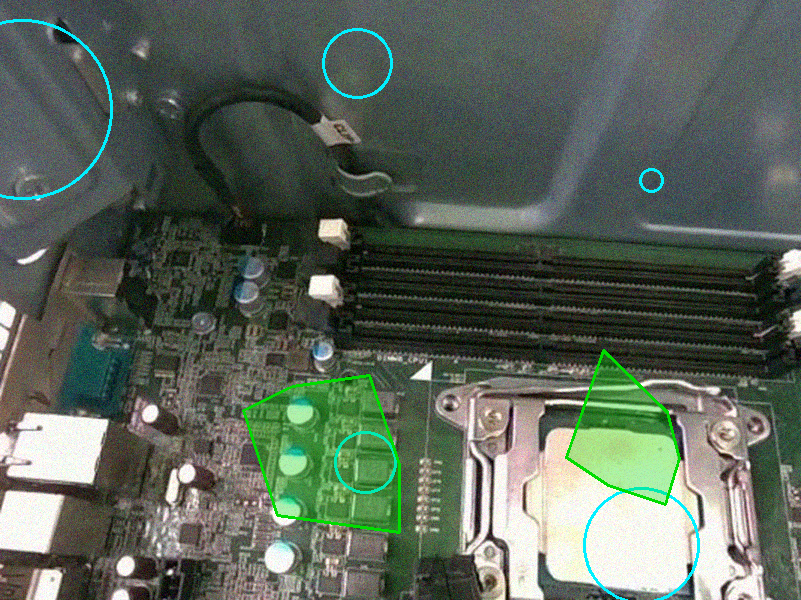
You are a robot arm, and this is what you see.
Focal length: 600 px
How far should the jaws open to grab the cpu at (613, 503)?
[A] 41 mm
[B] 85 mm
A
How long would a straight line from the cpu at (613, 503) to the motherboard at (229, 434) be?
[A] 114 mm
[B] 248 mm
A
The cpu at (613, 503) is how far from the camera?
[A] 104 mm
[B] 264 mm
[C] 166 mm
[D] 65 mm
C
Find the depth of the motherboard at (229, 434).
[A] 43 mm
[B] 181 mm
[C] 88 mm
B
